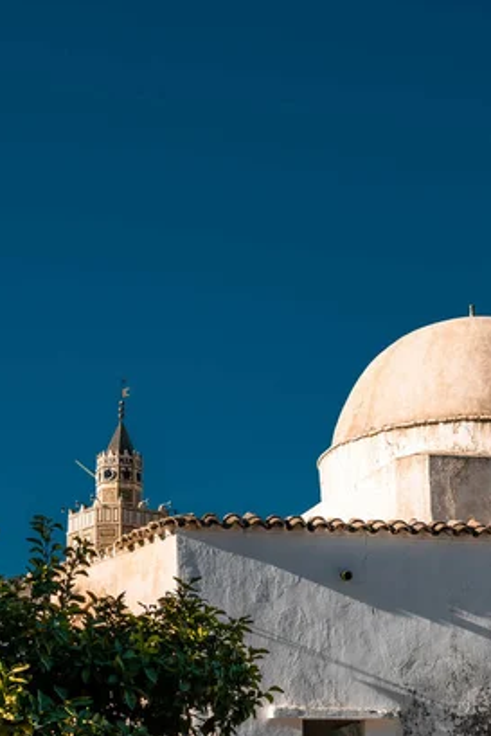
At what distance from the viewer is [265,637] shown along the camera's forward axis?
31.5 m

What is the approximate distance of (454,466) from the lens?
122 feet

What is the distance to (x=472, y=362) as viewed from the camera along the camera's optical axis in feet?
132

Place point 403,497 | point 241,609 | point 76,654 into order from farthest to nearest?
point 403,497 > point 241,609 > point 76,654

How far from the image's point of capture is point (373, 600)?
107ft

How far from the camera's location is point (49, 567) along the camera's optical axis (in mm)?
16193

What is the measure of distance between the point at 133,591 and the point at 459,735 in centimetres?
442

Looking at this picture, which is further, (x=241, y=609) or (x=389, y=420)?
(x=389, y=420)

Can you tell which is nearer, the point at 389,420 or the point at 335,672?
the point at 335,672

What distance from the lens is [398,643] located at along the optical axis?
106 ft

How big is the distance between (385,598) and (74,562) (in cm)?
1643

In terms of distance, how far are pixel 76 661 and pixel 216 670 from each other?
112 cm

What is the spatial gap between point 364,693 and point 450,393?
8684 mm

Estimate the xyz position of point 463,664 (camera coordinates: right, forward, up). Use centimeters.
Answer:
(264, 3260, -360)

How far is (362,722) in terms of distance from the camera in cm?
3161

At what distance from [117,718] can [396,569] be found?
1729 centimetres

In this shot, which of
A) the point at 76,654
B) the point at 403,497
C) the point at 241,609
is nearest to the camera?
the point at 76,654

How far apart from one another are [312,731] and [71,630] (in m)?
18.9

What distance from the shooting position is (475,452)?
38351 mm

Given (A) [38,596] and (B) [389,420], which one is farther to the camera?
(B) [389,420]

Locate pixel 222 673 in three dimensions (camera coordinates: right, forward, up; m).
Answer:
(-0.14, 16.14, -1.84)

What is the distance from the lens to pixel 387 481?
38.0m

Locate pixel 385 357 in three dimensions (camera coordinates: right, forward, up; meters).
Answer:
(2.22, 42.51, 0.17)
